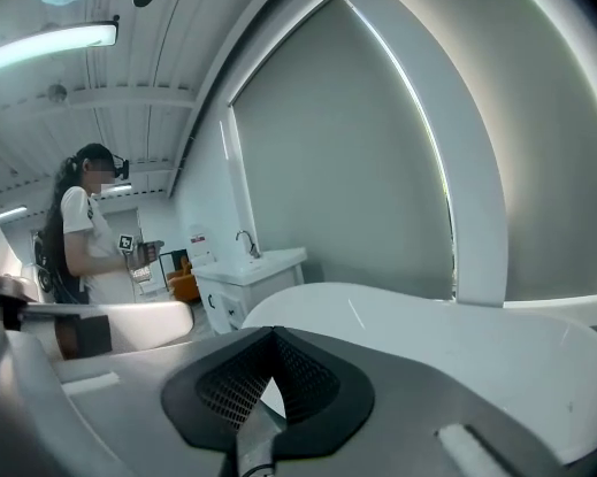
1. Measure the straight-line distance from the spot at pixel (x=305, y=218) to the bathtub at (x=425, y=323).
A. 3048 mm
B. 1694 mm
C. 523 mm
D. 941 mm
D.
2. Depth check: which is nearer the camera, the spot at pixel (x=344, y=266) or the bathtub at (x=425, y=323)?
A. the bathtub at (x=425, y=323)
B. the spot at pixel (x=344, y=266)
A.
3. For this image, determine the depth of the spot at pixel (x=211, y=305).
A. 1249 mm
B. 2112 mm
A.
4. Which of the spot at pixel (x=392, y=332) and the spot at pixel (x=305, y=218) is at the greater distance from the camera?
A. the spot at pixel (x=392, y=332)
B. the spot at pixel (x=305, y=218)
B.
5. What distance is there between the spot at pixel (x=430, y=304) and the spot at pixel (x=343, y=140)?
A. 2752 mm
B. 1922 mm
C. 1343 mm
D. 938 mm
D.
